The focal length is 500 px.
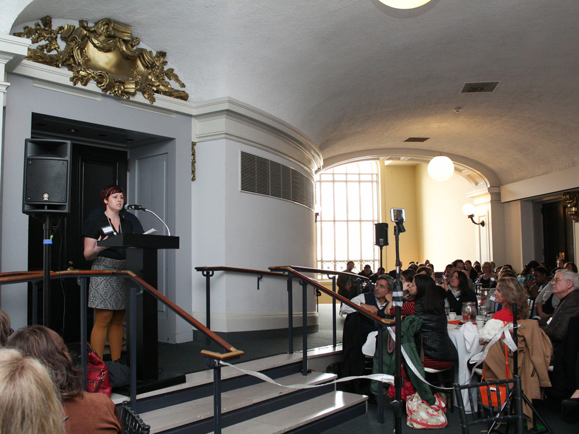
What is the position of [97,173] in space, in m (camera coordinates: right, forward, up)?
(-2.12, 5.46, 0.49)

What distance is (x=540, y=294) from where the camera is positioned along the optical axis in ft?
20.4

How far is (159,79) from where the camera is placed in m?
5.36

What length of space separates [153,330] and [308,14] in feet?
12.0

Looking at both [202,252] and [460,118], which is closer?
[202,252]

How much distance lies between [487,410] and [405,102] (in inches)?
216

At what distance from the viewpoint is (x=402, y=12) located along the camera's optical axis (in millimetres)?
5460

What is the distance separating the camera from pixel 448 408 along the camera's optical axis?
4267 mm

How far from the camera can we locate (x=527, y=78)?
7321mm

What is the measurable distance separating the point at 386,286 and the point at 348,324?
0.50m

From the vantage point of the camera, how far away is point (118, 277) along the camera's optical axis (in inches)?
138

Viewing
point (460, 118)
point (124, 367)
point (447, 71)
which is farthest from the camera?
point (460, 118)

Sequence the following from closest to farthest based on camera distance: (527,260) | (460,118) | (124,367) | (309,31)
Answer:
(124,367) < (309,31) < (460,118) < (527,260)

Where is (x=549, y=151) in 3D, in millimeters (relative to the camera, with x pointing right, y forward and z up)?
(5405, 10473, 1355)

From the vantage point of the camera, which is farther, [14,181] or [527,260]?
[527,260]

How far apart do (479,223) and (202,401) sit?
1163 centimetres

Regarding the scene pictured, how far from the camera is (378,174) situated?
59.4ft

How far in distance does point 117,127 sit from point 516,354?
4.04 meters

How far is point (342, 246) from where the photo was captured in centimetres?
1742

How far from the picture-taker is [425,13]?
217 inches

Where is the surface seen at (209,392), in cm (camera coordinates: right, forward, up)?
(-59, 364, -129)

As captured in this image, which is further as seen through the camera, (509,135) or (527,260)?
(527,260)

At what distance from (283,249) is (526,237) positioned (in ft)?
26.9
